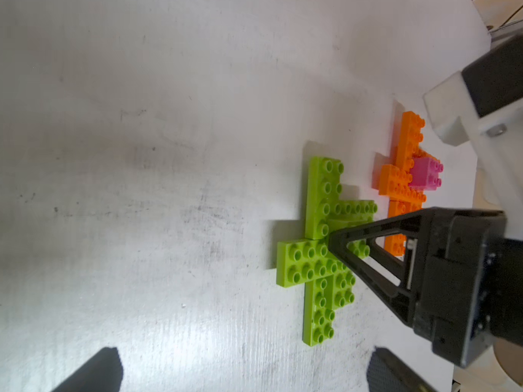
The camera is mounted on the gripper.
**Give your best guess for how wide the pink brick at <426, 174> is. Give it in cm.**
About 3.4 cm.

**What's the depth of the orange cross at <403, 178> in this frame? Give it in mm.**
Looks like 286 mm.

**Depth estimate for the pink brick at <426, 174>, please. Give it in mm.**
Estimated at 286 mm.

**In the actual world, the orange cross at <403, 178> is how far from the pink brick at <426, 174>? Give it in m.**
Straight line: 0.026 m.

